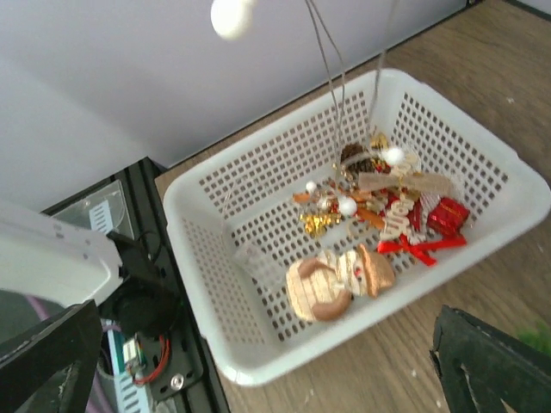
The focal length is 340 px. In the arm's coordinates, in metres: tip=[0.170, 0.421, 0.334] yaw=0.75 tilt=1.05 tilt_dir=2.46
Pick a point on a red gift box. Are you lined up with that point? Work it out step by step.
Red gift box: at (448, 217)
Where the gripper would land if lowered vertically: (349, 403)
Gap right in the image ≈ 0.134 m
Gap up in the image ≈ 0.178 m
Image right, in the arm's axes = (cos(yaw), sin(yaw)) = (cos(0.75), sin(0.75)) = (0.732, 0.682)
Image up, in the arm's axes = (-sin(yaw), cos(yaw)) = (-0.682, 0.732)
Move = gap right × image right + gap up × image up = 0.134 × (0.732, 0.682) + 0.178 × (-0.682, 0.732) = (-0.023, 0.222) m
Goal = tip + move = (0.170, 0.421) + (-0.023, 0.222) = (0.147, 0.643) m
Length of the move = √((-0.023)² + 0.222²) = 0.223 m
Lined up (within 0.02 m)? 0.223 ≥ 0.02, so no
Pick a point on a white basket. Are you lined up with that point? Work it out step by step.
White basket: at (256, 339)
Where the gripper would land if lowered vertically: (349, 403)
Gap right in the image ≈ -0.091 m
Gap up in the image ≈ 0.060 m
Image right, in the arm's axes = (cos(yaw), sin(yaw)) = (cos(0.75), sin(0.75)) = (0.732, 0.682)
Image up, in the arm's axes = (-sin(yaw), cos(yaw)) = (-0.682, 0.732)
Move = gap right × image right + gap up × image up = -0.091 × (0.732, 0.682) + 0.060 × (-0.682, 0.732) = (-0.108, -0.018) m
Goal = tip + move = (0.170, 0.421) + (-0.108, -0.018) = (0.062, 0.403) m
Length of the move = √((-0.108)² + (-0.018)²) = 0.109 m
Lined up (within 0.02 m)? 0.109 ≥ 0.02, so no
